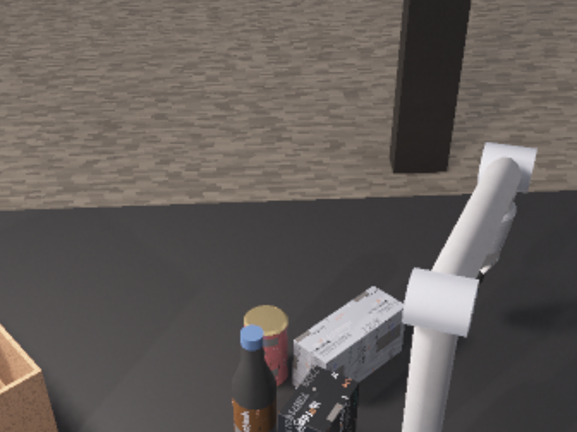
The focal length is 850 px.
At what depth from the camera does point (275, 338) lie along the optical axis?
4.129 ft

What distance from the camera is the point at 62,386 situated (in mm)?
1319

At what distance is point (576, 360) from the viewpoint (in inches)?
54.30

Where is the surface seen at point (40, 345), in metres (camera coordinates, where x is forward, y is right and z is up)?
(1.393, -0.419, -0.220)

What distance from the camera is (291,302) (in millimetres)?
1484

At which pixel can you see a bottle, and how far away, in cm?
[255, 400], 112.7 cm

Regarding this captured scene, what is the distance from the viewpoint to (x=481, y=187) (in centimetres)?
110.0

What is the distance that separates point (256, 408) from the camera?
1138 mm

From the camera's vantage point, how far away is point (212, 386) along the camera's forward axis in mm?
1324

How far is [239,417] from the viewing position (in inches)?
45.66

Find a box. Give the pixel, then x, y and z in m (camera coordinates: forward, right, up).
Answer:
(352, 338), at (1.275, 0.094, -0.183)
